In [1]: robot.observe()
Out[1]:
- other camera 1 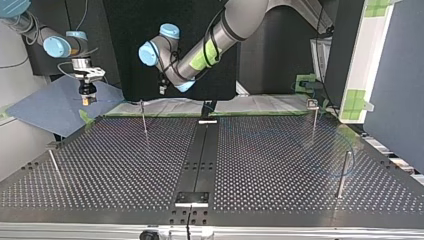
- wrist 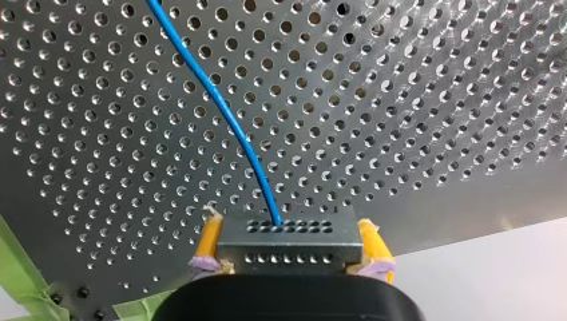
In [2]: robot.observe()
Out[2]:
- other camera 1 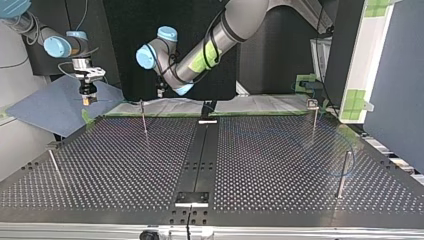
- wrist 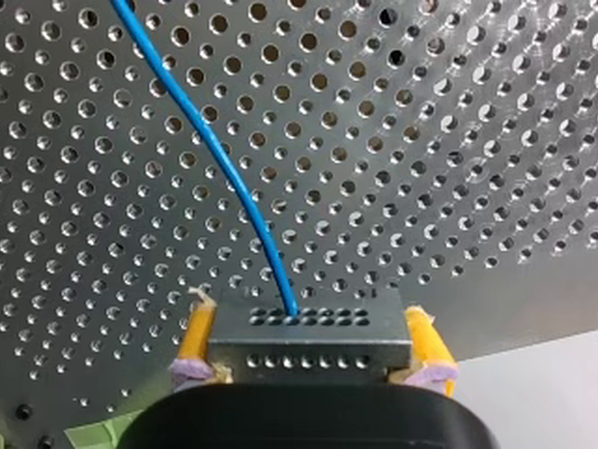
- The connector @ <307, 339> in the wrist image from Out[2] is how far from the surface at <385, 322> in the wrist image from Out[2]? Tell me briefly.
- About 0.017m apart.
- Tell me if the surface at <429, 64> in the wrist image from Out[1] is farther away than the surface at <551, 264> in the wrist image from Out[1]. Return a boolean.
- False
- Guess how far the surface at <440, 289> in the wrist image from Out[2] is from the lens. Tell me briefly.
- It's about 0.343m away.
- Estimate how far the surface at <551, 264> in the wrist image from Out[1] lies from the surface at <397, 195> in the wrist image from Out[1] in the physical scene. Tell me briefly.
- Roughly 0.169m in a straight line.
